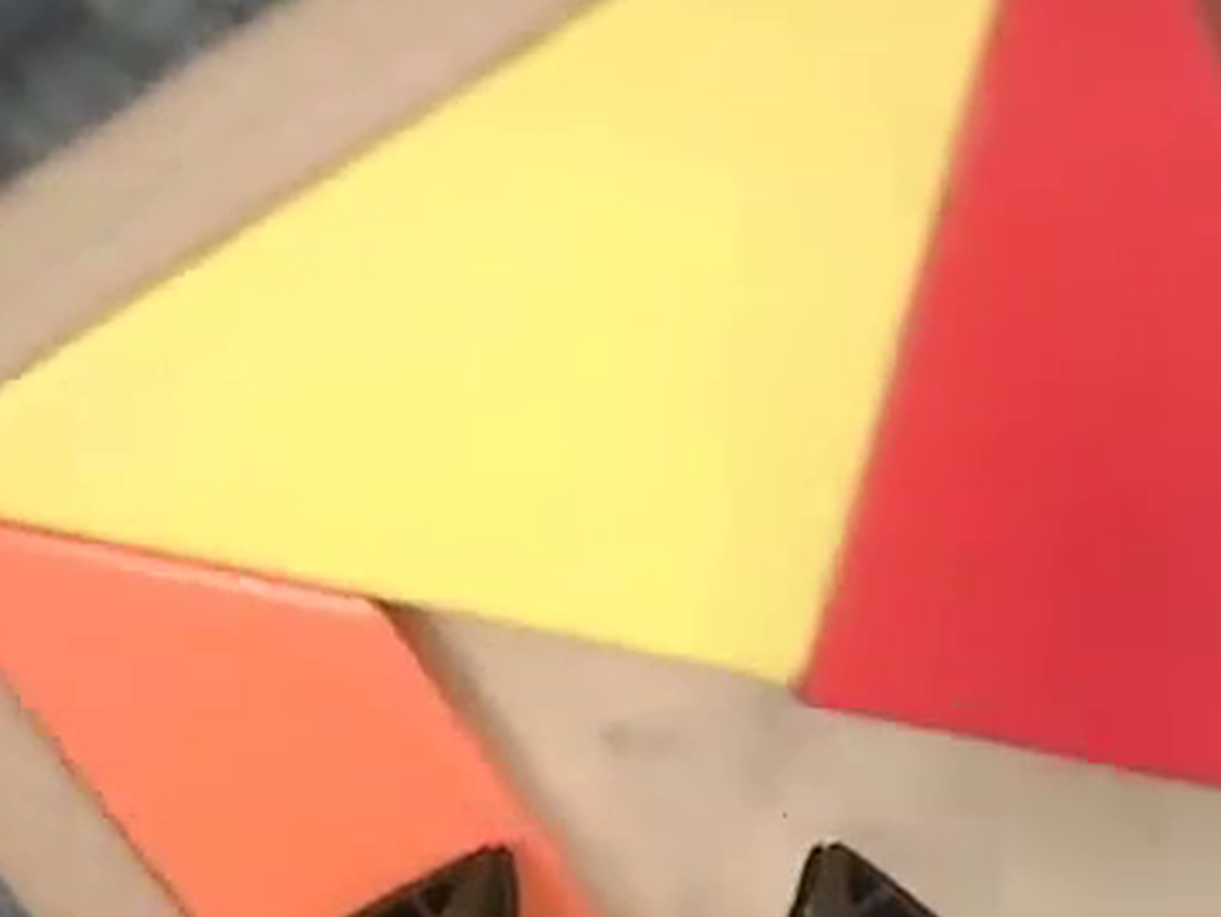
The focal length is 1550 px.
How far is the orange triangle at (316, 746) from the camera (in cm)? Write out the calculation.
True size ~ 2.5 cm
Endpoints: (155, 874), (418, 666)
Size in pixels = sqrt((418 - 155)**2 + (874 - 666)**2) = 335 px
Distance = focal length * true size / size in pixels = 1550 * 2.5 / 335 = 11.6 cm
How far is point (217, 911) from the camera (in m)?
0.119
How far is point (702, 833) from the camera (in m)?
0.131
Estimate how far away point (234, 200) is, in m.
0.106
